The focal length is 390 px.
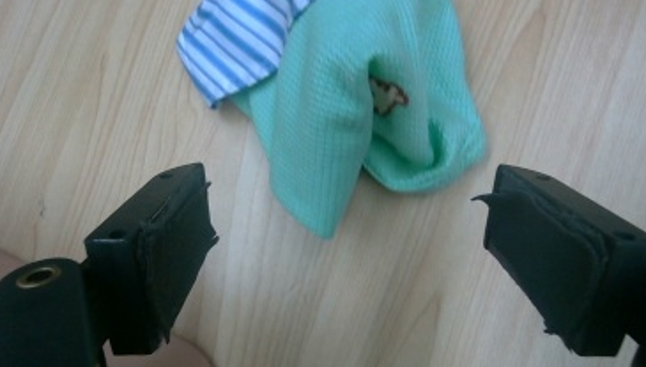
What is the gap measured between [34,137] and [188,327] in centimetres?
16.3

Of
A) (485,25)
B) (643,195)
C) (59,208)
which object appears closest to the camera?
(643,195)

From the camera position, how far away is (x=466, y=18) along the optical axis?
0.192m

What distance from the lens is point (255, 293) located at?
192mm

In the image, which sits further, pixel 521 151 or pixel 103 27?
pixel 103 27

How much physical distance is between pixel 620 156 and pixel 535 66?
2.13 inches

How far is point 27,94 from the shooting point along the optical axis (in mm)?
252

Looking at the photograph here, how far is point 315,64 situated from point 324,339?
0.124m

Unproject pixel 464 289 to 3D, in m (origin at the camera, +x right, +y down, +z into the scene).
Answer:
(0.063, 0.047, 0.170)

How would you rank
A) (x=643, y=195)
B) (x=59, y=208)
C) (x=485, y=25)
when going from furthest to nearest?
1. (x=59, y=208)
2. (x=485, y=25)
3. (x=643, y=195)

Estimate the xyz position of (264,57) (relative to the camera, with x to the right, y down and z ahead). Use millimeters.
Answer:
(-28, -60, 186)

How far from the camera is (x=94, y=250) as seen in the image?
0.224 feet

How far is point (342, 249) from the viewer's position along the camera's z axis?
186mm

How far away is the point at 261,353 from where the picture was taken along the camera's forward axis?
18.6cm

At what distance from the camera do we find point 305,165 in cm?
14.8

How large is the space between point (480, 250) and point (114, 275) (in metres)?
0.150

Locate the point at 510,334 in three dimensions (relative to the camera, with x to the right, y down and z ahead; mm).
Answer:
(81, 65, 163)

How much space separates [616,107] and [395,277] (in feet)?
0.403

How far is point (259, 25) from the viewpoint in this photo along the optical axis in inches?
7.34

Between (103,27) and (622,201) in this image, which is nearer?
(622,201)

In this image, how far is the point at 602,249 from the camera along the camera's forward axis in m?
0.067

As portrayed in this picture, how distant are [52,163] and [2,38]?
4.20 inches

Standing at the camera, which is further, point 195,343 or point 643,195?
point 195,343
